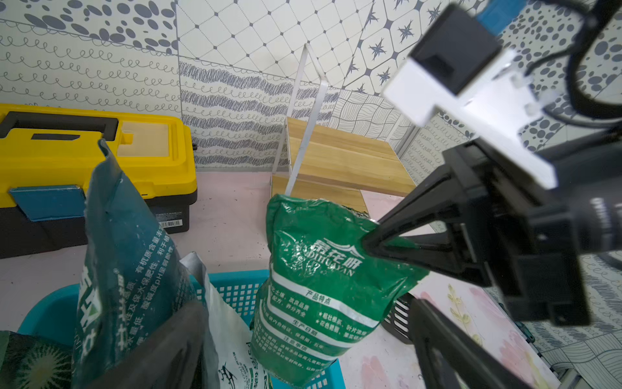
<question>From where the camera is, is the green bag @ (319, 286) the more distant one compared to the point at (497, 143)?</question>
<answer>Yes</answer>
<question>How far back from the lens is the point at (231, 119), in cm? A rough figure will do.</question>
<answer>Maybe 58 cm.</answer>
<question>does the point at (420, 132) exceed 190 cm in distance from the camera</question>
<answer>No</answer>
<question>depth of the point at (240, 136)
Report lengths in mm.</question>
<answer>Roughly 620 mm from the viewpoint.</answer>
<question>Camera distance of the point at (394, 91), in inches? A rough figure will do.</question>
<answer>Approximately 4 in.</answer>
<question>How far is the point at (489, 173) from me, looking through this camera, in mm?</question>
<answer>Looks like 129 mm.</answer>
